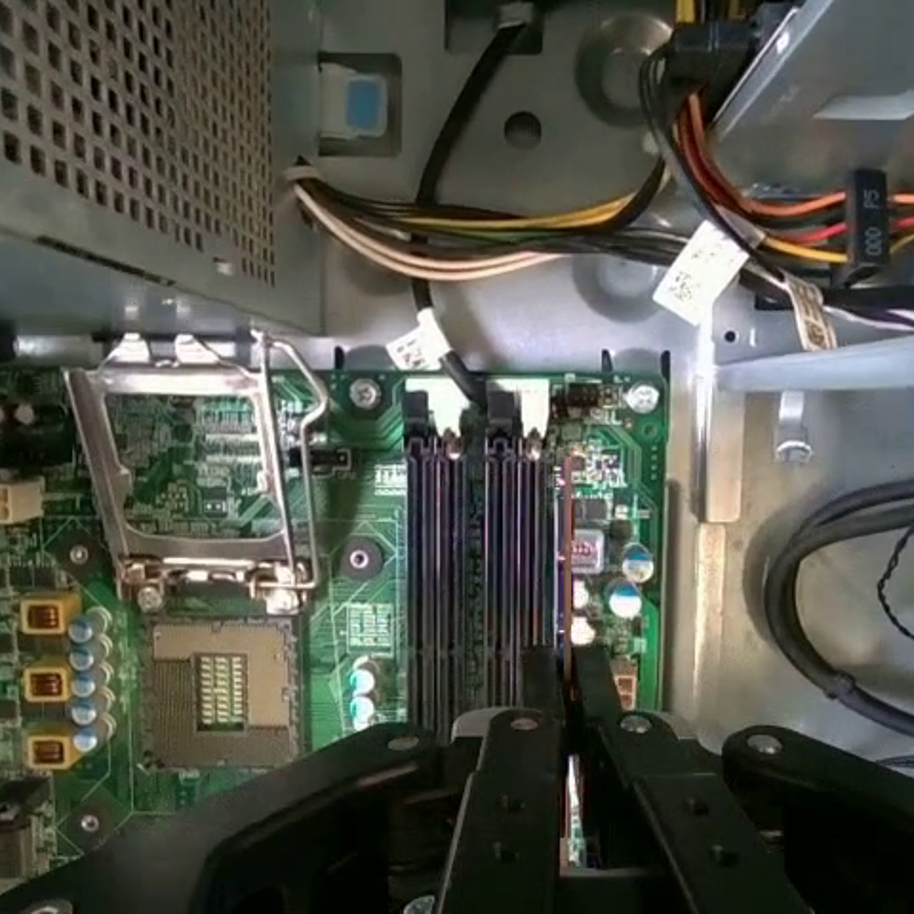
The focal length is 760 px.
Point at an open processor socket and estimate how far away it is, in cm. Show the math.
Pixel: (216, 688)
Opposite edges: (142, 696), (293, 692)
Size in the image = sqrt((293 - 142)^2 + (696 - 692)^2) = 151 px
Actual size ≈ 4.0 cm
Distance = focal length * actual size / size in the image = 760 * 4.0 / 151 = 20.1 cm
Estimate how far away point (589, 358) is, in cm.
20.5
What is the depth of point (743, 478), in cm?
21.3
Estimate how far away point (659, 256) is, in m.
0.190
